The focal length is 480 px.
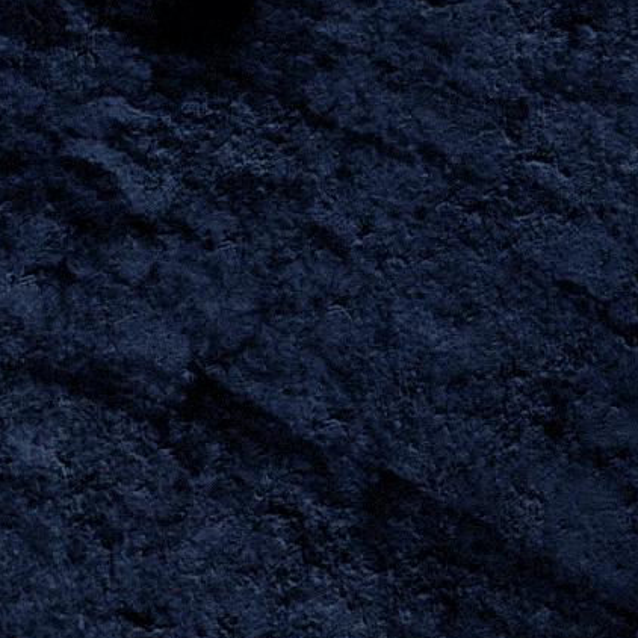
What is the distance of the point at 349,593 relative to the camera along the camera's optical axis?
122cm

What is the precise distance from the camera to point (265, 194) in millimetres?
1266

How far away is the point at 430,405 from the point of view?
1.24 metres

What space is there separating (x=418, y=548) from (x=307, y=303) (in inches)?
26.1

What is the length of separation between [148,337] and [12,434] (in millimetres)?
426

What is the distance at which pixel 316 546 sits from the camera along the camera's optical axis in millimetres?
1227

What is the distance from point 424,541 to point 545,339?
0.59m

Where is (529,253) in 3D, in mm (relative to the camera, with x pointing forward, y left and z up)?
(1264, -543, 172)

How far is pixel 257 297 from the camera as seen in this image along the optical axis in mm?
1253

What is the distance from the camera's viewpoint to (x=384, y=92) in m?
1.28

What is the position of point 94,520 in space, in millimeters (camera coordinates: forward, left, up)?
(1224, 568, -507)

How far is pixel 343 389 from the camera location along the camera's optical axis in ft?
4.08

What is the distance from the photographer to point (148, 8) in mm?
1287

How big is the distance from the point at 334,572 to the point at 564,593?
0.56 metres

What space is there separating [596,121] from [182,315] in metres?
1.20

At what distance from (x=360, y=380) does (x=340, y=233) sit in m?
0.38

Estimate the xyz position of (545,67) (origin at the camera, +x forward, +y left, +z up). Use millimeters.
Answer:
(1287, -603, 675)

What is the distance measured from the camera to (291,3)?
129 centimetres
